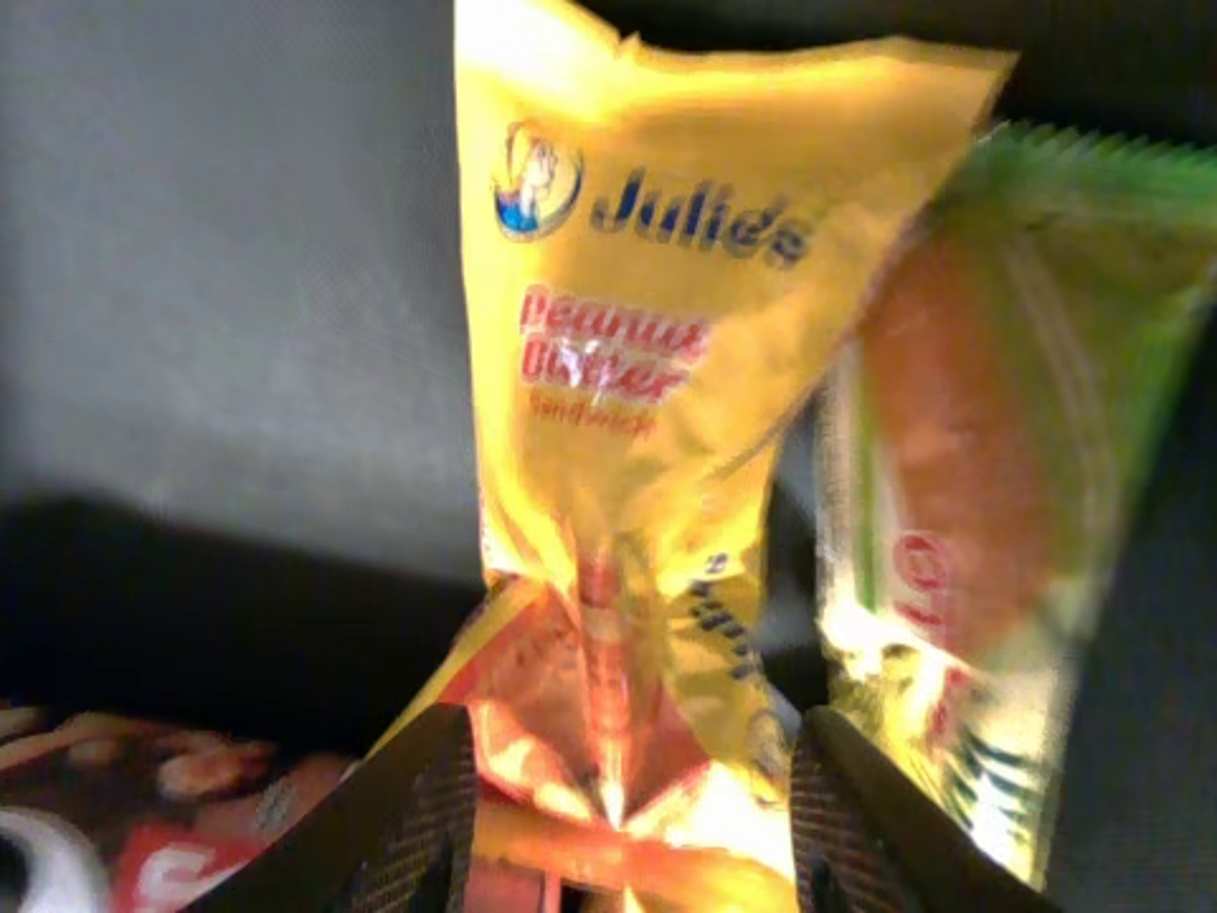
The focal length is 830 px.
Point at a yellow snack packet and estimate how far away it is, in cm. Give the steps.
Pixel: (698, 186)
Edges: (546, 809), (728, 55)
Size in pixels = √((728 − 546)² + (809 − 55)²) = 776 px
True size ≈ 8.9 cm
Distance = focal length × true size / size in pixels = 830 × 8.9 / 776 = 9.5 cm
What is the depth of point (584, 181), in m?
0.094
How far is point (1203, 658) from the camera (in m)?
0.104
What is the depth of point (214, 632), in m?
0.139
